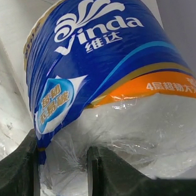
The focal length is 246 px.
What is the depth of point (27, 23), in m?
0.232
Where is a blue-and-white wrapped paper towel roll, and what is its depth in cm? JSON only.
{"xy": [107, 59], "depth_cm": 10.9}
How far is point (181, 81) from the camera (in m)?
0.109
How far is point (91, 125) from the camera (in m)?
0.105
